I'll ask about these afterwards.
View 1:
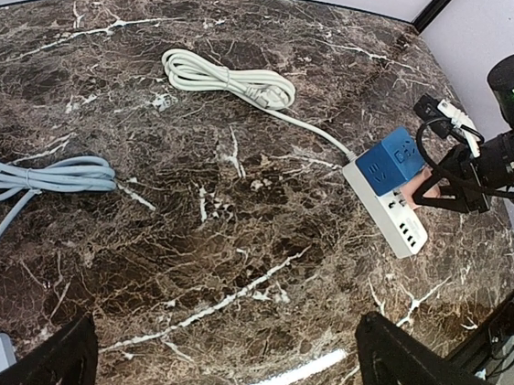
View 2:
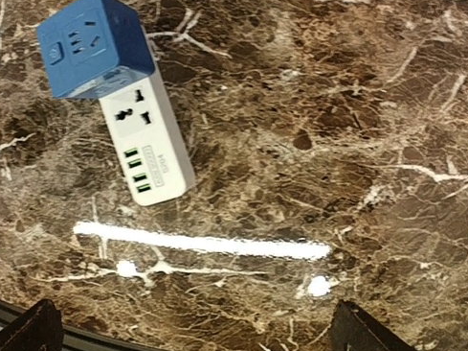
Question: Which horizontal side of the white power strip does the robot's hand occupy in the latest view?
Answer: Right.

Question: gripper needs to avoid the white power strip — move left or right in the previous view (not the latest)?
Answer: Left.

